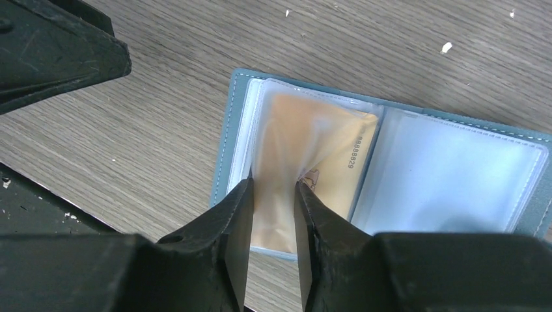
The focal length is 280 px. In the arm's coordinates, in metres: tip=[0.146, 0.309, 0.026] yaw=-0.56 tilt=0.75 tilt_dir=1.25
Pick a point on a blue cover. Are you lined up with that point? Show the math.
Blue cover: pixel (535, 219)
Where the gripper would land if lowered straight down: (272, 187)
Error right in the image ≈ 0.132 m
Error up in the image ≈ -0.013 m
Image right, in the arm's axes = (cos(yaw), sin(yaw)) = (cos(-0.56), sin(-0.56)) = (0.847, -0.531)
Image up, in the arm's axes = (-sin(yaw), cos(yaw)) = (0.531, 0.847)
Move = error right · image right + error up · image up = 0.132 · (0.847, -0.531) + (-0.013) · (0.531, 0.847) = (0.105, -0.081) m
Target = tip + move = (0.146, 0.309) + (0.105, -0.081) = (0.251, 0.228) m
Length of the move = √(0.105² + (-0.081)²) = 0.133 m
Lined up (within 0.02 m)? 0.133 ≥ 0.02, so no
